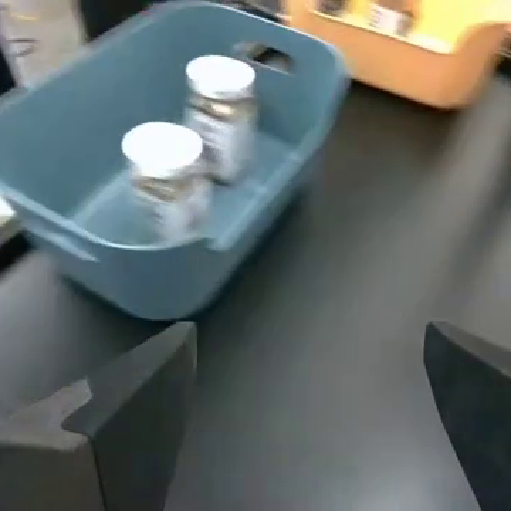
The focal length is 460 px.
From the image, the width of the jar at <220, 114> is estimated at 6.2 cm.
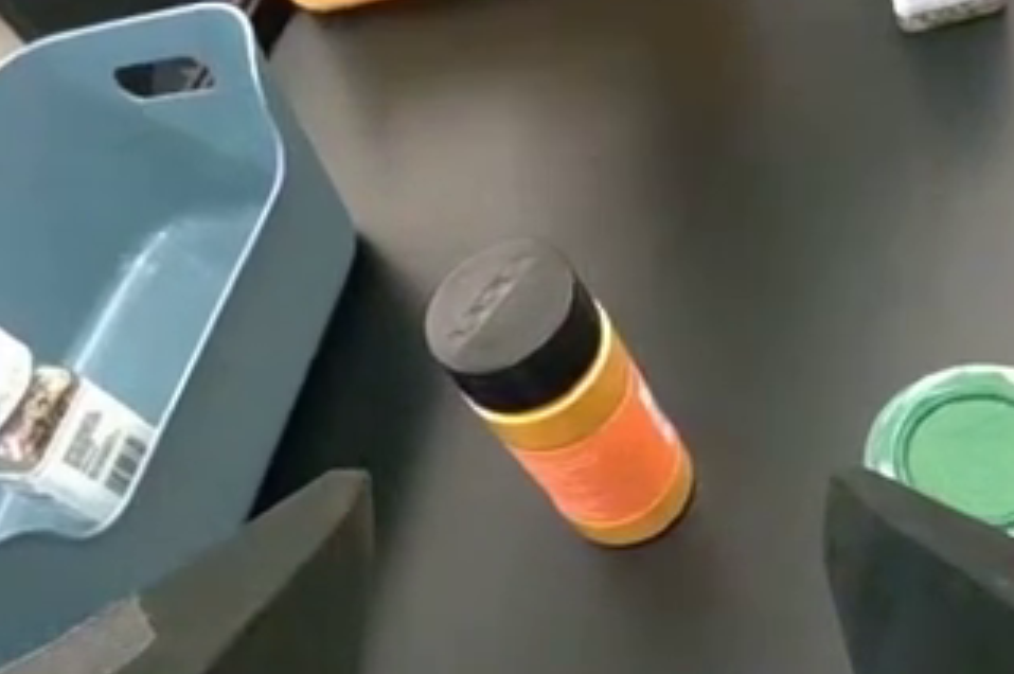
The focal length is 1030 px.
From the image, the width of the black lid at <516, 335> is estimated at 4.1 cm.
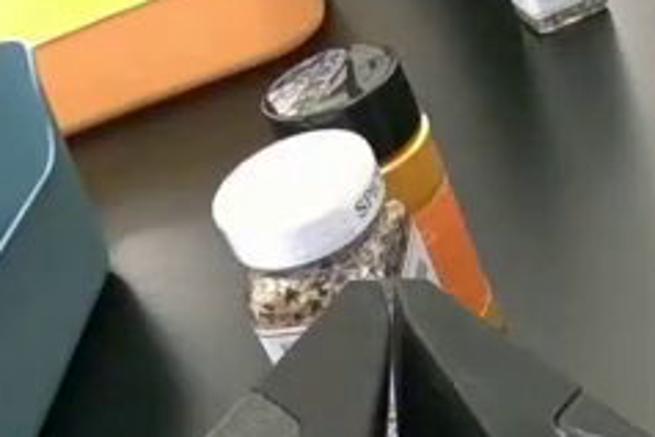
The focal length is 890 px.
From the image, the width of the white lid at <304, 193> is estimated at 4.2 cm.
